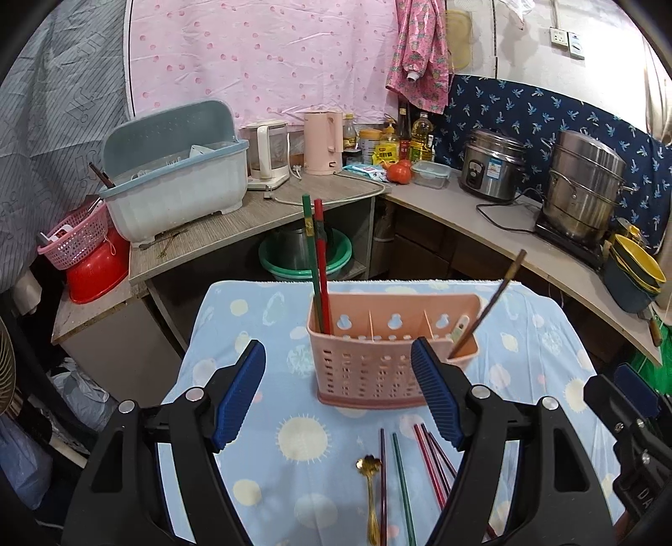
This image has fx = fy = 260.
The pale blue cloth-covered table @ (235, 332) is at a depth of forty centimetres.
In camera coordinates, the dark purple chopstick @ (382, 483) has a depth of twenty-two centimetres.
Comparing the spot at pixel (402, 174) with the utensil caddy @ (393, 357), the nearer to the camera is the utensil caddy @ (393, 357).
The brown chopstick @ (489, 307) and the spot at pixel (208, 402) differ in depth, and the closer of them is the spot at pixel (208, 402).
Between the green chopstick @ (312, 256) and the spot at pixel (327, 99), the one that lies farther from the camera is the spot at pixel (327, 99).
For the spot at pixel (158, 288) versus the spot at pixel (432, 155), the deeper object is the spot at pixel (432, 155).
Depth comparison of the spot at pixel (472, 158) and the spot at pixel (317, 244): the farther is the spot at pixel (472, 158).
The actual distance between the brown chopstick @ (489, 307) and the utensil caddy @ (393, 357) is close to thirteen centimetres.
